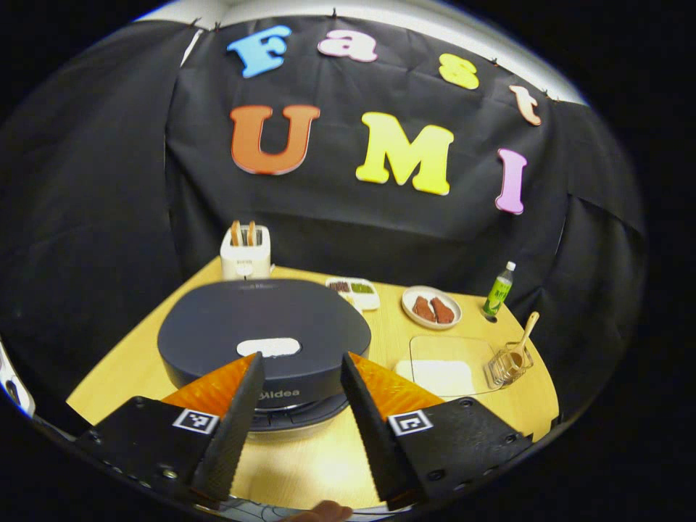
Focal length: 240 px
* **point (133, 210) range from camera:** 0.51 m
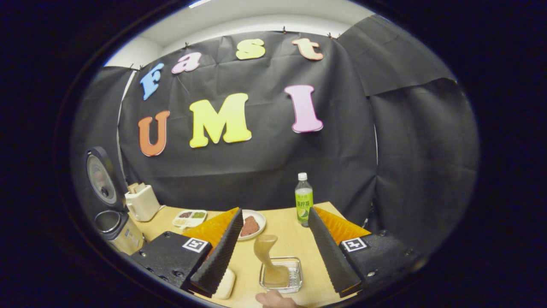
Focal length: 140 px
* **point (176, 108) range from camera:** 0.62 m
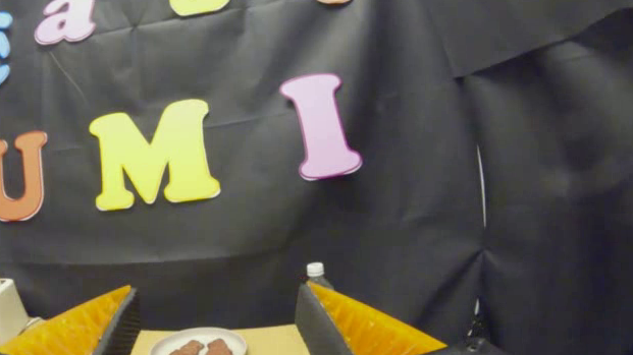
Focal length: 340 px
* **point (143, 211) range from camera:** 0.77 m
